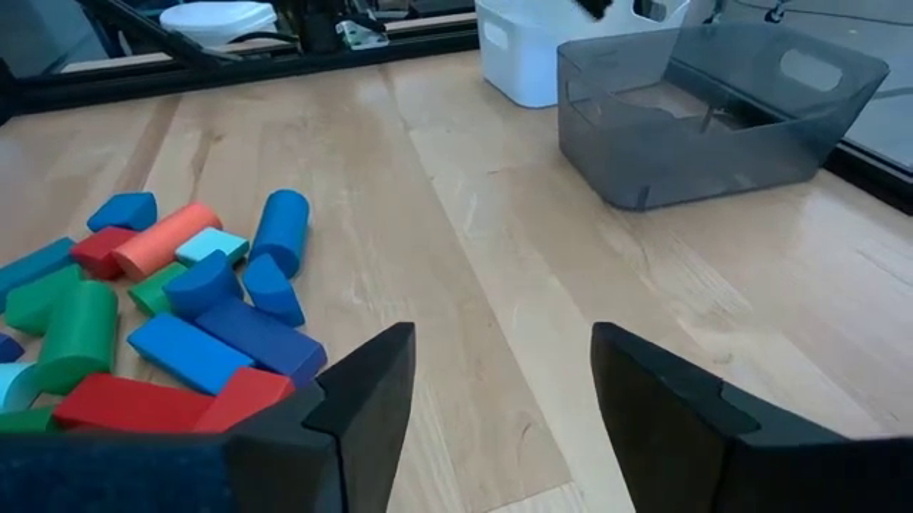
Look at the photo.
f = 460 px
I want a half-size crop that includes the green block seen at (33, 298). Which half do I discard, right or left?

right

Suppose the wrist-camera picture is spun 180 degrees. Of the light blue block seen at (17, 384) or the green block seen at (33, 298), which ends up closer to the image's top?

the light blue block

When packing items in order from the camera's right side to its left side, would the gripper be packed before the light blue block seen at (17, 384)?

yes

